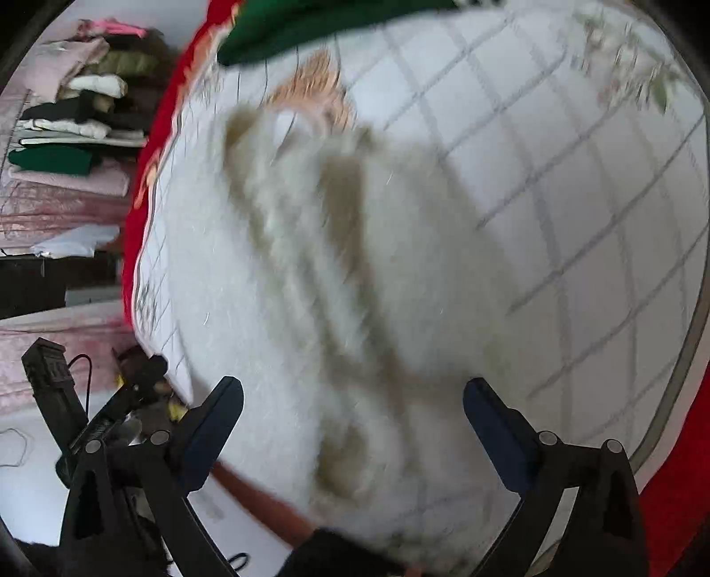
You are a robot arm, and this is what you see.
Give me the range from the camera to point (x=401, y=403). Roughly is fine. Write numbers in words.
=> Seven inches.
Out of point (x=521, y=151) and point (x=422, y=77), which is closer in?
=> Point (x=521, y=151).
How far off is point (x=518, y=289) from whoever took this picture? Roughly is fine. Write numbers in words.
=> Six inches.
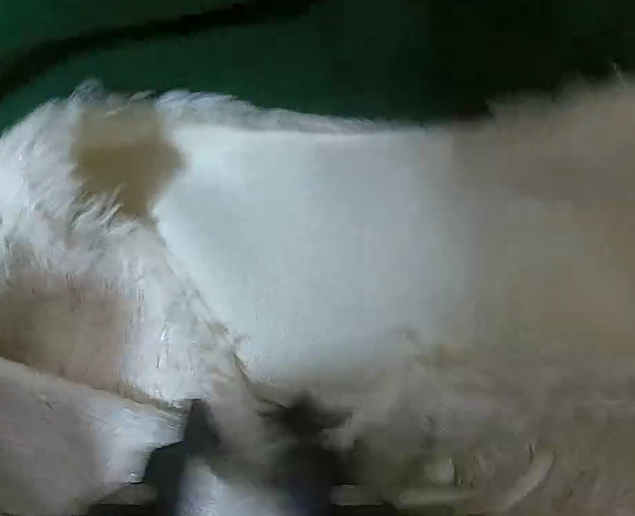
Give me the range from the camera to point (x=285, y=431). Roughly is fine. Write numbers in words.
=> Four inches.
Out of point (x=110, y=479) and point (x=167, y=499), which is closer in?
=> Point (x=167, y=499).
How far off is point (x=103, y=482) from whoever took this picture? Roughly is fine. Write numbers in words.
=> Four inches.
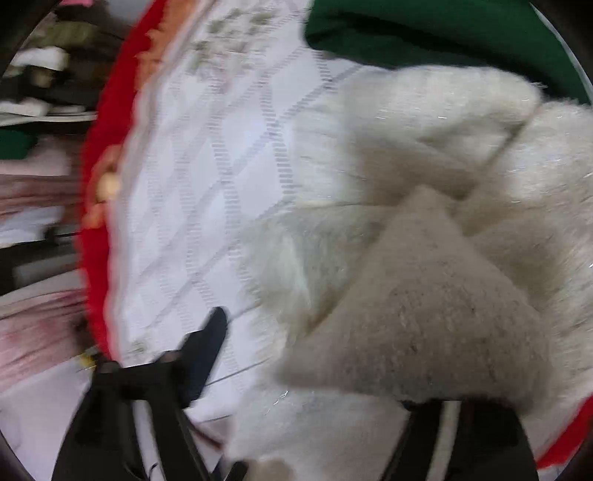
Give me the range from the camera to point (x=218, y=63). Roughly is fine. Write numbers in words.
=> Five inches.
